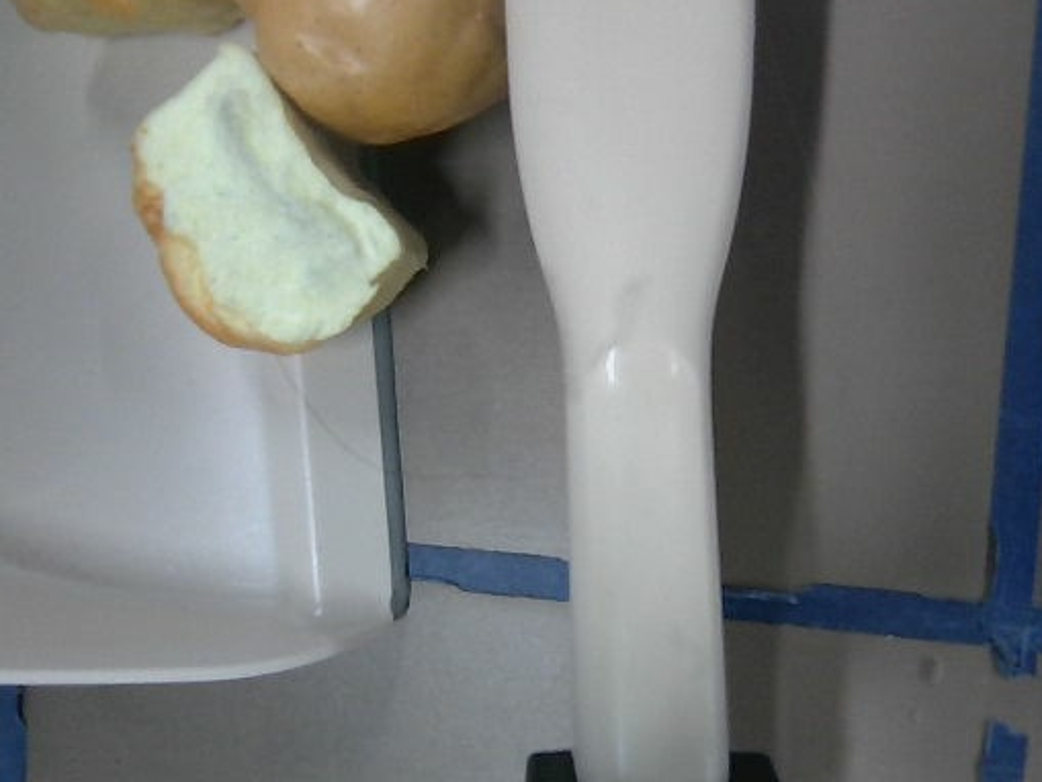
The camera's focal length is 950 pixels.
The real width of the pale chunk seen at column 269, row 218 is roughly 58 millimetres.
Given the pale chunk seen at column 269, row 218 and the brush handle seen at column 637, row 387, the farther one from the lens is the pale chunk.
